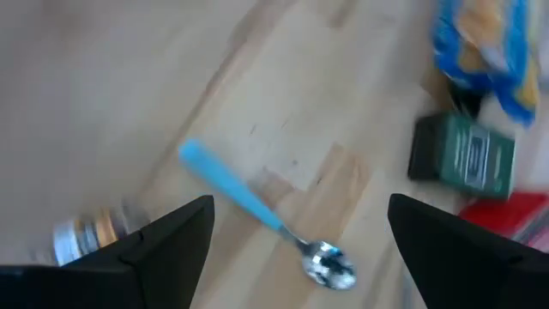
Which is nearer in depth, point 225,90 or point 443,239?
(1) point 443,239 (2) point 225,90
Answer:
(1)
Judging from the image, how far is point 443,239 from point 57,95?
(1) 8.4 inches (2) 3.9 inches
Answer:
(1)
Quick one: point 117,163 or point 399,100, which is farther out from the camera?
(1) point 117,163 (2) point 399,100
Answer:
(2)
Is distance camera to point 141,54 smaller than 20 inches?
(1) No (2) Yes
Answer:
(2)
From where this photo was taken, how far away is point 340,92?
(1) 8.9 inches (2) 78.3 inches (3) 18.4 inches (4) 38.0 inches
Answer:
(1)
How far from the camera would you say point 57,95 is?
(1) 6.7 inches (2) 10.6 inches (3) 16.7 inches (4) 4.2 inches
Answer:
(1)
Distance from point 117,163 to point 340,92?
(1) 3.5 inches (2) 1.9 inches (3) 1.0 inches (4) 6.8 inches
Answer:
(4)
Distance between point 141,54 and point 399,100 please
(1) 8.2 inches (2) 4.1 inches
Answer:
(1)
